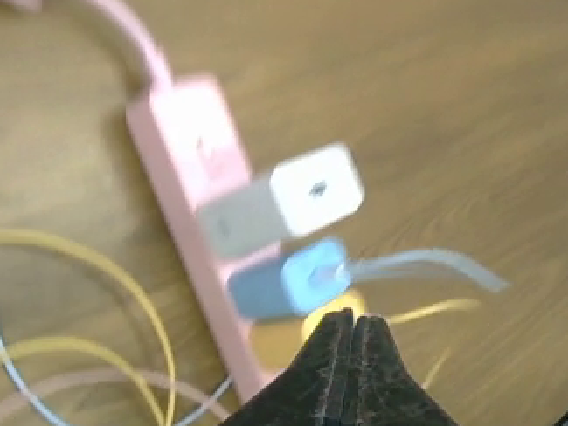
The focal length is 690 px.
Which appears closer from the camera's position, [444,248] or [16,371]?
[16,371]

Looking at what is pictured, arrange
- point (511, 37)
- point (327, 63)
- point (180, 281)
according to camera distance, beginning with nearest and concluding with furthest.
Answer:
1. point (180, 281)
2. point (327, 63)
3. point (511, 37)

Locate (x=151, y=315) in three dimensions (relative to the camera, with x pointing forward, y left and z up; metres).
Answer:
(0.353, 0.066, -0.052)

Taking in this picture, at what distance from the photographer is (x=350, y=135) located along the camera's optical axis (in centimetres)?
44.6

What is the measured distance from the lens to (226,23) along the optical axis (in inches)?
15.96

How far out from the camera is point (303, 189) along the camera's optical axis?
31.1 cm

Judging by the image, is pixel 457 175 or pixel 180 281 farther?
pixel 457 175

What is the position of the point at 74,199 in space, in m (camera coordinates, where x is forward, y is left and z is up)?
(0.341, 0.098, 0.006)

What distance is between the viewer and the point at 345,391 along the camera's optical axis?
0.321ft

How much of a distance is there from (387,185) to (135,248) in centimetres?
18.0

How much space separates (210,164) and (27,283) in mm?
100

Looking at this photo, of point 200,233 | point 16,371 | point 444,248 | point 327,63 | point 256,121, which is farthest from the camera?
point 444,248

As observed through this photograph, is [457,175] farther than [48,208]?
Yes

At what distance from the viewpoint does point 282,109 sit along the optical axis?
0.42 m

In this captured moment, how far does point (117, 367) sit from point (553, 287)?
0.37 metres

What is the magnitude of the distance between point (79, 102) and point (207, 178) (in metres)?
0.07

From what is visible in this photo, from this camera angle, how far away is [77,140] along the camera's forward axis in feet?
1.14

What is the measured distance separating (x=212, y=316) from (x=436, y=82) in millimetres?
256

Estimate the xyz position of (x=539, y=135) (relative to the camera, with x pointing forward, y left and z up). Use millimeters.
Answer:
(570, -220, 68)

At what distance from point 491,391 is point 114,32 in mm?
350

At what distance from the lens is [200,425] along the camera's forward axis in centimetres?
35.8

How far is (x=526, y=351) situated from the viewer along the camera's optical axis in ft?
1.71

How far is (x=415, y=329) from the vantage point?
0.45 metres
